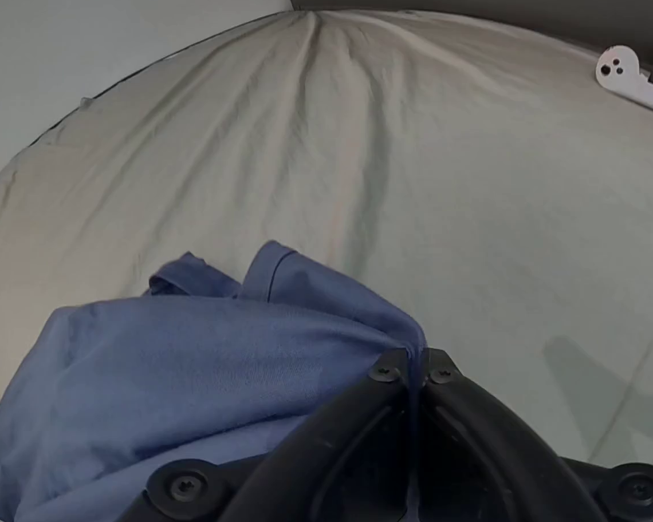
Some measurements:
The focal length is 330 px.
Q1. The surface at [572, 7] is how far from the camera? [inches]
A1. I'd say 11.6 in.

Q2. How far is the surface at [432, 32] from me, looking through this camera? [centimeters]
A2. Approximately 45.7 cm.

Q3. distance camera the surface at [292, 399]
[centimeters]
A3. That's 13.6 cm.

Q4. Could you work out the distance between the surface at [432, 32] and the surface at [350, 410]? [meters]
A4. Around 0.605 m, point to point.

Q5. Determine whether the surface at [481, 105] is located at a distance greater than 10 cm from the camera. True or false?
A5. true

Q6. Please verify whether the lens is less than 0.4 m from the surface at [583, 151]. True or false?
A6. true

